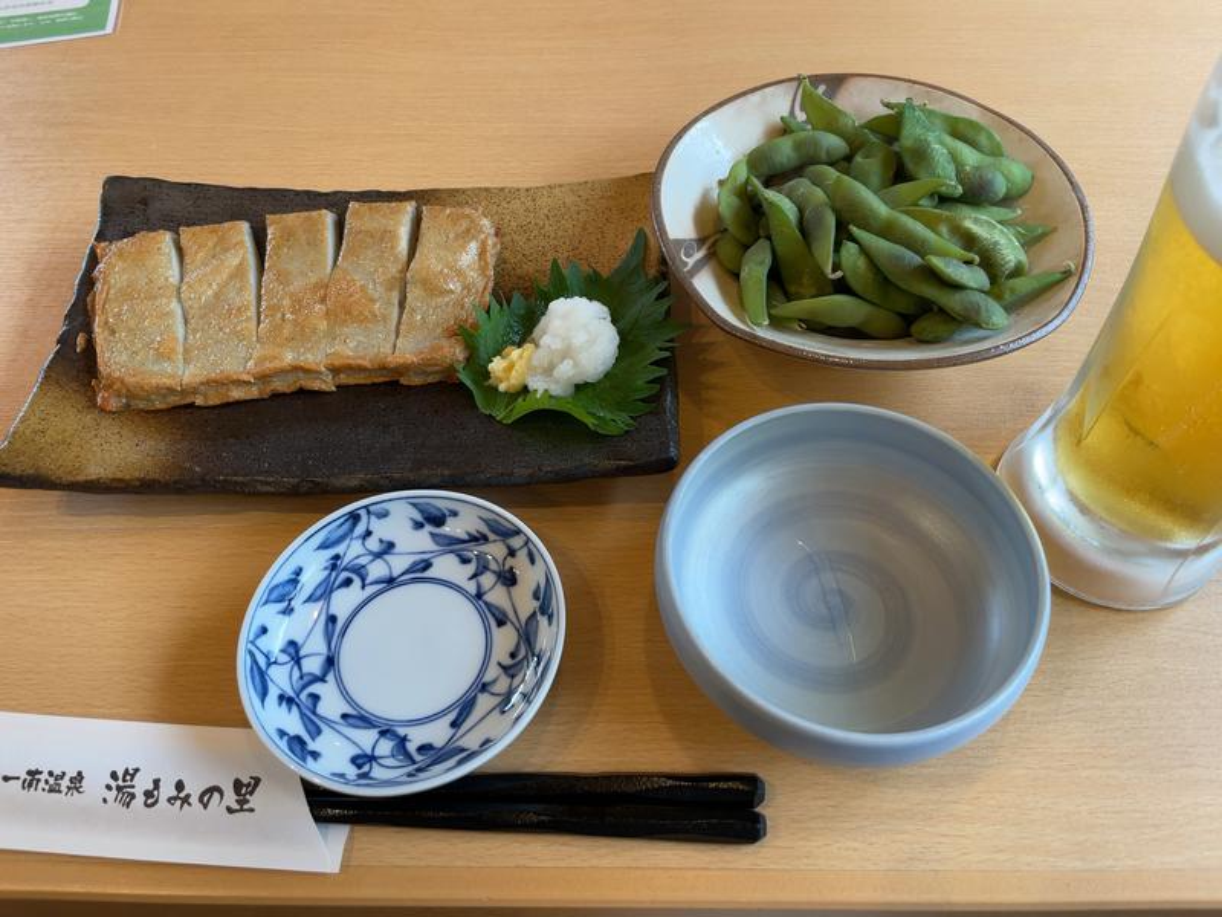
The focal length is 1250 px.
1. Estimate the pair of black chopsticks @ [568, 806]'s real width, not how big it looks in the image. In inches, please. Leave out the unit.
0.7
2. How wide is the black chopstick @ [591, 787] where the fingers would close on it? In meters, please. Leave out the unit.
0.009
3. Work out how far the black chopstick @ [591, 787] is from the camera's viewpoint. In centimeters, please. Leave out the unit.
38.9
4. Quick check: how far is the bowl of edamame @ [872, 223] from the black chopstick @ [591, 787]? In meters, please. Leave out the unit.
0.228
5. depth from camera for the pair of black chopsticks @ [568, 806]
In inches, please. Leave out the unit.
15.3
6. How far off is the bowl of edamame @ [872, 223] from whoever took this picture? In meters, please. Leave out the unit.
0.464
